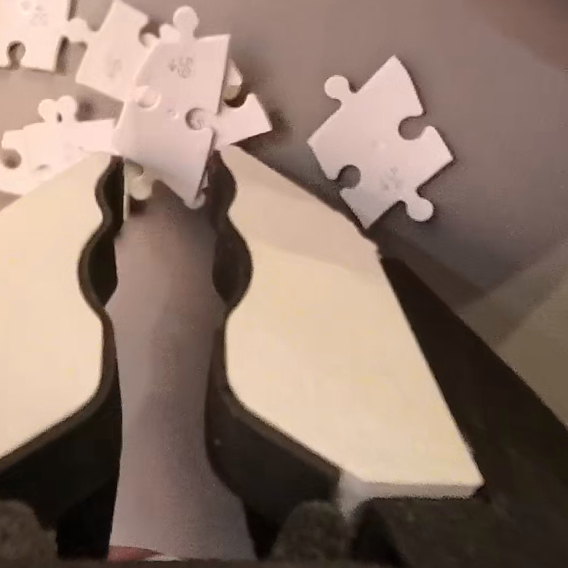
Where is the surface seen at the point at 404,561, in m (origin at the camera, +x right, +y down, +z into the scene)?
(0.010, 0.025, 0.063)

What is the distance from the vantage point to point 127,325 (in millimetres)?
158

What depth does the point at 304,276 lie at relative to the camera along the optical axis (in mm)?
93

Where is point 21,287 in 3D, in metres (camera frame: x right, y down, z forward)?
(-0.040, 0.000, 0.082)

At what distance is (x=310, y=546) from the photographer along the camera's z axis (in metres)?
0.062

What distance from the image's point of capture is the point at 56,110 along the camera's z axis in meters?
0.141

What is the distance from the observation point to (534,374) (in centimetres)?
15.9

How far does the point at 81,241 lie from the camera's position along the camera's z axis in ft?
0.301

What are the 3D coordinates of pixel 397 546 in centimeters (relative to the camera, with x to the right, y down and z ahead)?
(1.0, 2.5, 6.4)

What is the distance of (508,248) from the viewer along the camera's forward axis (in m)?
0.153

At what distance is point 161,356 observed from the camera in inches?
6.31

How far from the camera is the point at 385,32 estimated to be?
5.54 inches
